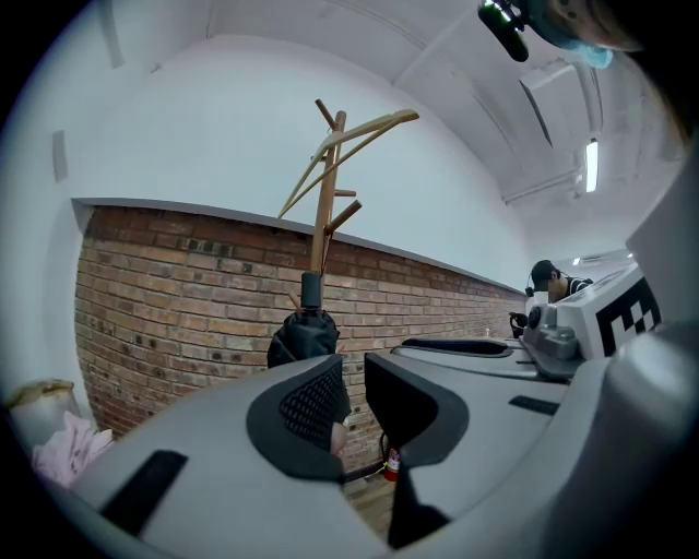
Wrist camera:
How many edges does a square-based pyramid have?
Eight edges
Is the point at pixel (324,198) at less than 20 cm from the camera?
no
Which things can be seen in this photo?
A wooden coat rack with a hanger, a black umbrella, a pink cloth, a fire extinguisher, a person in a dark cap and gripper jaws are in view.
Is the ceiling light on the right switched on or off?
It is switched on.
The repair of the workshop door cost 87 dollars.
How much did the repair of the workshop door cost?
87 dollars
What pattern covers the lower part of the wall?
Brickwork
